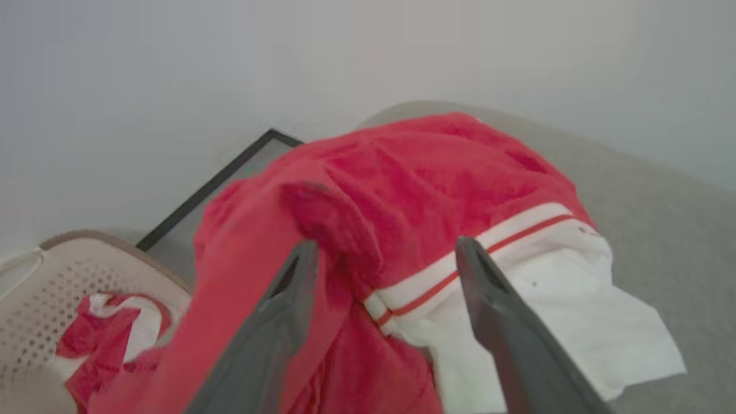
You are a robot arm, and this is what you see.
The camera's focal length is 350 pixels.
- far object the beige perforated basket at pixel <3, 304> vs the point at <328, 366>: the beige perforated basket at pixel <3, 304>
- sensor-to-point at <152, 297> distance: 0.542 meters
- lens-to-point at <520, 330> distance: 0.069 meters
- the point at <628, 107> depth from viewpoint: 0.325 meters
